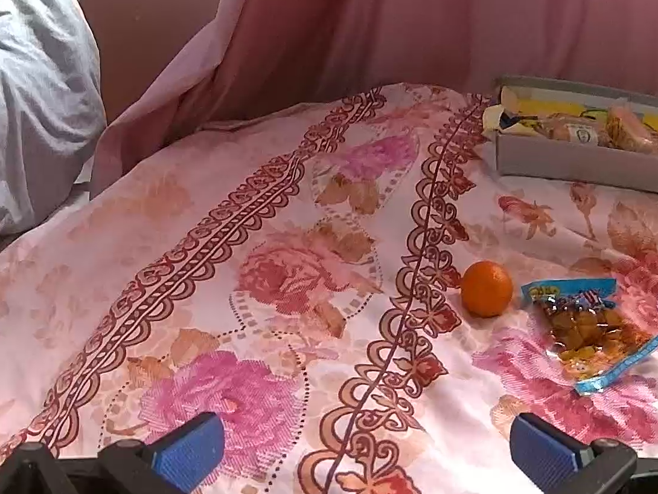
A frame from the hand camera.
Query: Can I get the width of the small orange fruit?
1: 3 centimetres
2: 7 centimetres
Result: 1
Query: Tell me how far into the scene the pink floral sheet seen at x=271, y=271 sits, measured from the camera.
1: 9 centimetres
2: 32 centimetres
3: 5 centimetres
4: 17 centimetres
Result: 2
